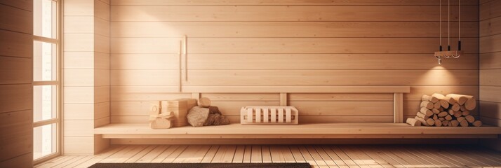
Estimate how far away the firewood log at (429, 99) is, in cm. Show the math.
Endpoints: (421, 97), (438, 100)
True size ≈ 21.1 cm
Size in the image = √((438 - 421)² + (100 - 97)²) = 17 px
Focal length ≈ 350 px
Depth = focal length × true size / size in the image = 350 × 21.1 / 17 = 434.4 cm
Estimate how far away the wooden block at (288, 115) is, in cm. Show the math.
Endpoints: (288, 108), (288, 122)
True size ≈ 17.7 cm
Size in the image = 122 - 108 = 14 px
Depth = focal length × true size / size in the image = 350 × 17.7 / 14 = 442.5 cm
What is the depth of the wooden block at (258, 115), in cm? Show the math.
Endpoints: (258, 108), (258, 122)
True size ≈ 17.6 cm
Size in the image = 122 - 108 = 14 px
Depth = focal length × true size / size in the image = 350 × 17.6 / 14 = 440.0 cm
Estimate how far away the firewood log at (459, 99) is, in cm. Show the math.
Endpoints: (446, 95), (472, 98)
True size ≈ 32.0 cm
Size in the image = √((472 - 446)² + (98 - 95)²) = 26 px
Depth = focal length × true size / size in the image = 350 × 32.0 / 26 = 430.8 cm
